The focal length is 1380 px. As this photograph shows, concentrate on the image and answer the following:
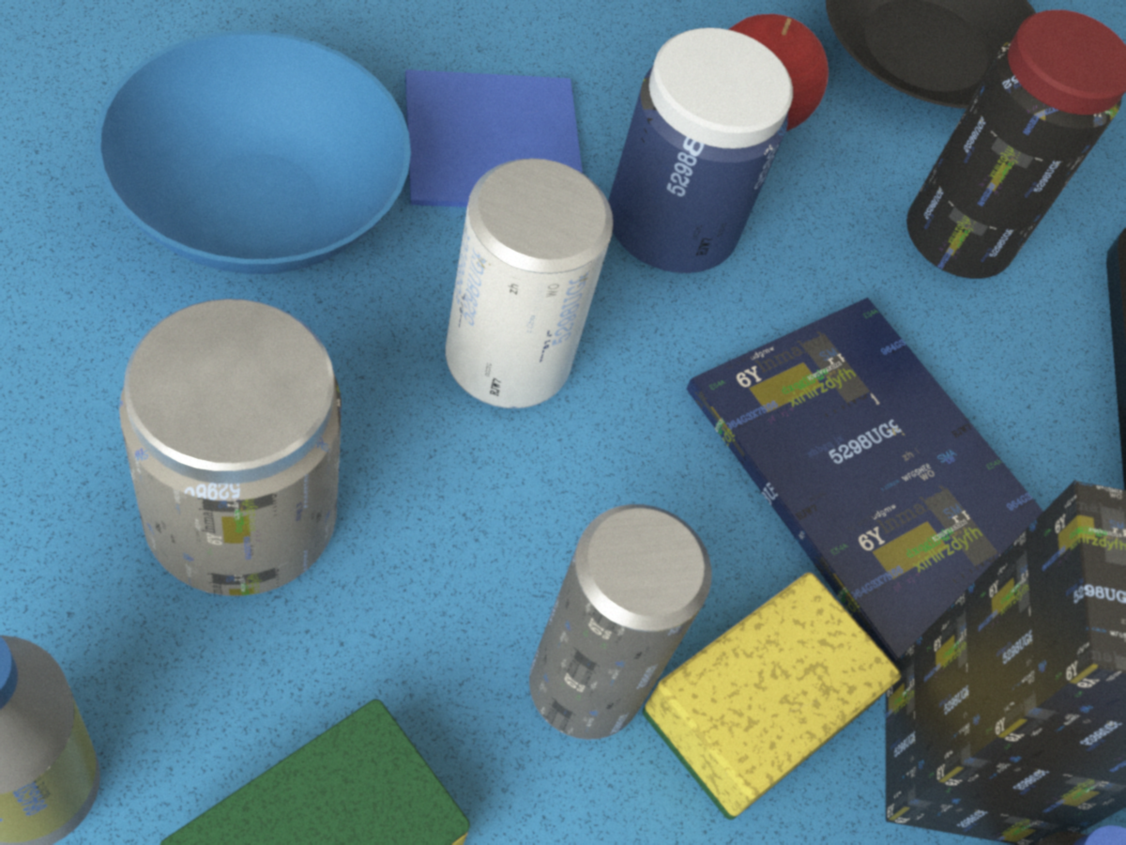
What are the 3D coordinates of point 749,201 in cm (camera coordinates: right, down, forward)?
(9.8, -11.7, 72.9)

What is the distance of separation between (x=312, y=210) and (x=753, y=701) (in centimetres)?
35.2

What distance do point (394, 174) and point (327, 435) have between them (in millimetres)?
208

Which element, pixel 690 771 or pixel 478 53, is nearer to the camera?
pixel 690 771

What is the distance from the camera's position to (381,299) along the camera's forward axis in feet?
2.391

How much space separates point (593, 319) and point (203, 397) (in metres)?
0.258

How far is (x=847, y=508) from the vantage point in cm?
69.6

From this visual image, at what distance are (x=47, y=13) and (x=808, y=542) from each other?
1.719 ft

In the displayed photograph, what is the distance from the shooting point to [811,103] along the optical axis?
2.629ft

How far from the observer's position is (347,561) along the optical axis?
0.648 metres

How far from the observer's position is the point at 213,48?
0.741 metres

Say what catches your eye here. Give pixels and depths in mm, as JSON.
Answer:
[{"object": "book", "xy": [868, 468], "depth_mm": 710}]

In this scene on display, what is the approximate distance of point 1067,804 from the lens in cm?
57.5

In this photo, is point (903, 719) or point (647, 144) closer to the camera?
point (903, 719)

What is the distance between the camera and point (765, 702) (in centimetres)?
60.4

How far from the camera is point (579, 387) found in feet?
2.362

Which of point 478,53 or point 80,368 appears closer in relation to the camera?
point 80,368

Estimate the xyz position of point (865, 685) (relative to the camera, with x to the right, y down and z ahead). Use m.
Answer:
(0.135, 0.118, 0.617)
